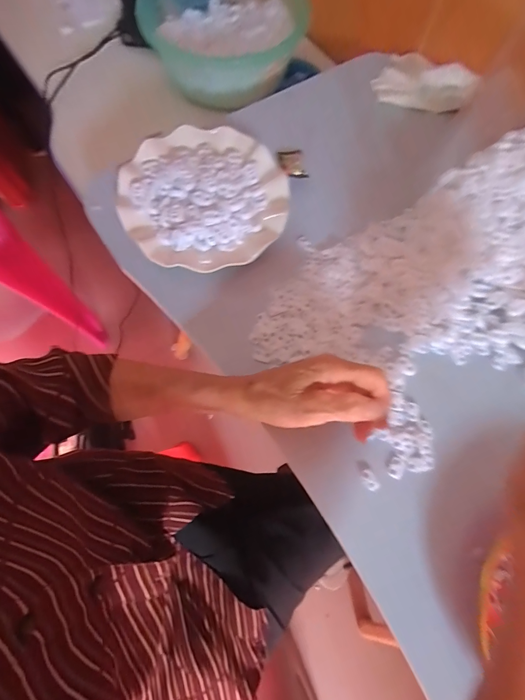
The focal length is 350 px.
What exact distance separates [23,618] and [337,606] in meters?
0.919

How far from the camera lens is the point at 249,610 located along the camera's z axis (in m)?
0.387

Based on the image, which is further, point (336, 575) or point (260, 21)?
point (336, 575)

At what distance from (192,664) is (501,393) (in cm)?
42.5

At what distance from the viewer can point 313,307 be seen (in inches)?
14.54

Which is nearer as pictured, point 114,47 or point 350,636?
point 114,47

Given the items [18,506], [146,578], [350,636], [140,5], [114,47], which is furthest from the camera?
[350,636]

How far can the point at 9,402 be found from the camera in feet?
0.946

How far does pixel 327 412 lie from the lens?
263 millimetres

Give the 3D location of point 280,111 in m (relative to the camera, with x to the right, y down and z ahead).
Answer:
(0.024, -0.316, 0.460)

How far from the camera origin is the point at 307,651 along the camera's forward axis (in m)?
0.893

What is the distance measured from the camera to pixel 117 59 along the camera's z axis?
606 mm

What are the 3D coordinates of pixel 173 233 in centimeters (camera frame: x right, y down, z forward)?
(-9.2, -12.1, 36.0)

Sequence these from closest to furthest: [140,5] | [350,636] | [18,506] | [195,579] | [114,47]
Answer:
[18,506]
[195,579]
[140,5]
[114,47]
[350,636]

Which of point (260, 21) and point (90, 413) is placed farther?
point (260, 21)

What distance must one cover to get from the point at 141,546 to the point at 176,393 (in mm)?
170

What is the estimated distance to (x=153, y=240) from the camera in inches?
14.32

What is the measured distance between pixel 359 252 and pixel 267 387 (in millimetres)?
202

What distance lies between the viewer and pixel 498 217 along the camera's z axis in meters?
0.363

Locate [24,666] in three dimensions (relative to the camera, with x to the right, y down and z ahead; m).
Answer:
(-0.136, 0.180, 0.198)

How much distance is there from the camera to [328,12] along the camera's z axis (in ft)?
1.641

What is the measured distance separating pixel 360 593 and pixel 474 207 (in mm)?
919

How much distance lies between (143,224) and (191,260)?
72 mm
